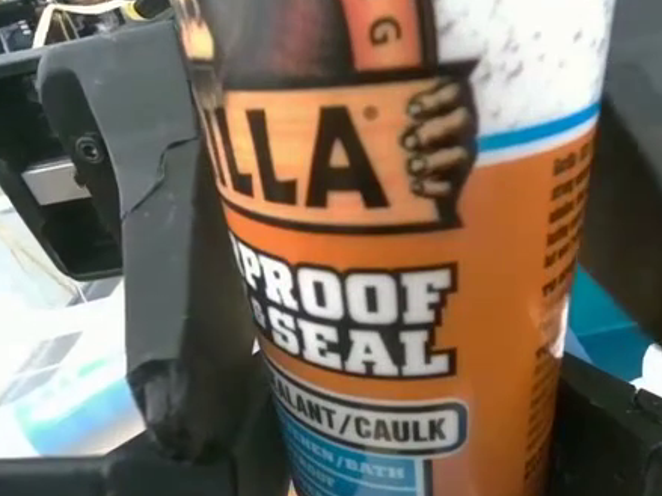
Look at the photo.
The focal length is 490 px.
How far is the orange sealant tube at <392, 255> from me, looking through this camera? 0.049 metres
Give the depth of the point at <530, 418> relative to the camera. 0.065 metres
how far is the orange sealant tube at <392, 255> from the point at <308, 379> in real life 0.022 metres
